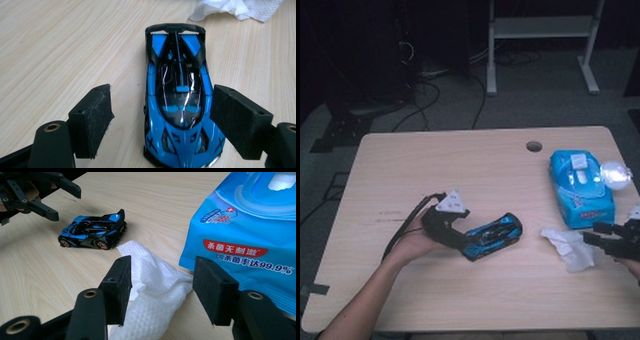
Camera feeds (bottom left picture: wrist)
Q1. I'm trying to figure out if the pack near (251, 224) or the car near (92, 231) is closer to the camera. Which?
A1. the pack

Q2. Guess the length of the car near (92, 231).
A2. approximately 12.7 cm

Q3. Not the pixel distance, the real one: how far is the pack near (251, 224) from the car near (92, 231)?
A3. approximately 21.9 cm

